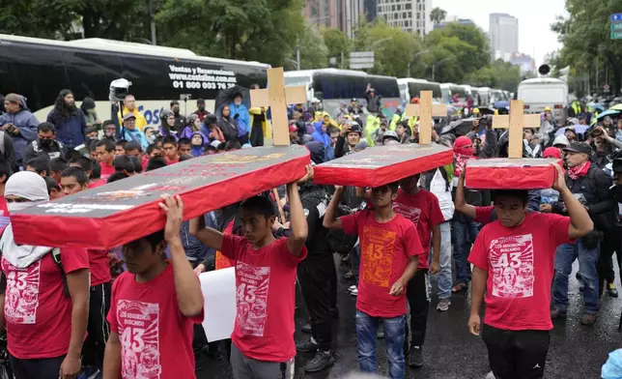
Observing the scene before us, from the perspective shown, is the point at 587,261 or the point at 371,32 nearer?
the point at 587,261

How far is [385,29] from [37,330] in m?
76.5

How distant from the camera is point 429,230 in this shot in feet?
18.2

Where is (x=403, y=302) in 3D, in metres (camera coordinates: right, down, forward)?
(0.66, 0.80, 4.52)

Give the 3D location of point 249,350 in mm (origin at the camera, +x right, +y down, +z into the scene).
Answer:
(-352, 923, 3645)

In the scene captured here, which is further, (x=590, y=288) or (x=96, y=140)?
(x=96, y=140)

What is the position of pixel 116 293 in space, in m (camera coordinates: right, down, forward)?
(-0.96, 0.51, 3.14)

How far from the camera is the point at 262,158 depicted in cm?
329

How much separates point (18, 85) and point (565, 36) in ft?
140

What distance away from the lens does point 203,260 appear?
18.1 ft

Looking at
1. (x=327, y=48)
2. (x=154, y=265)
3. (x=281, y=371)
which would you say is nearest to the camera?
(x=154, y=265)

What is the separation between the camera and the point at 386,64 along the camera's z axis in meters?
71.4

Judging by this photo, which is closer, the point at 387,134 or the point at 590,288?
the point at 590,288

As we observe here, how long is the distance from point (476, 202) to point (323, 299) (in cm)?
261

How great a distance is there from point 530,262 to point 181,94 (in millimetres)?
15889

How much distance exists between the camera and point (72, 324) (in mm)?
3408

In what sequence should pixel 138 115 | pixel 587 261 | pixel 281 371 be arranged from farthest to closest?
pixel 138 115
pixel 587 261
pixel 281 371

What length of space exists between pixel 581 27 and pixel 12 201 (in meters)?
38.9

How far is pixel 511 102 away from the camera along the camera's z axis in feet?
15.6

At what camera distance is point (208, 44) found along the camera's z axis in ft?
99.0

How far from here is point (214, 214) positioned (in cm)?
572

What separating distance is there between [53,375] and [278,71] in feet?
7.31

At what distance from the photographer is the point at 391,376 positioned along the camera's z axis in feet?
15.3
